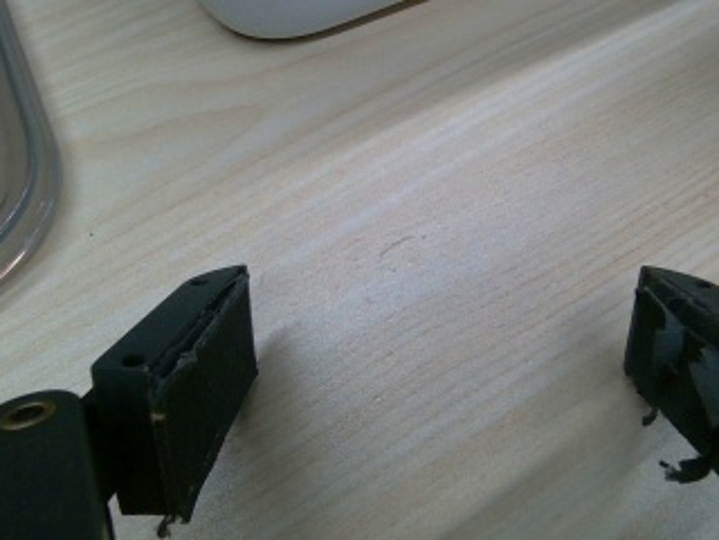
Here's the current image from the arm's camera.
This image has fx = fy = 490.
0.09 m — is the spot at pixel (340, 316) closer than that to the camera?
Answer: No.
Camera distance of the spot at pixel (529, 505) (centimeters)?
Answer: 8.7
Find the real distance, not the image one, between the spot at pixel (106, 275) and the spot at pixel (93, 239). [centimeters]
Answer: 1.2
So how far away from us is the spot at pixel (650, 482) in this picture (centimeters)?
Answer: 8.7
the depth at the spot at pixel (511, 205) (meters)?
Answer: 0.119
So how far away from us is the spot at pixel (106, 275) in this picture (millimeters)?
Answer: 118
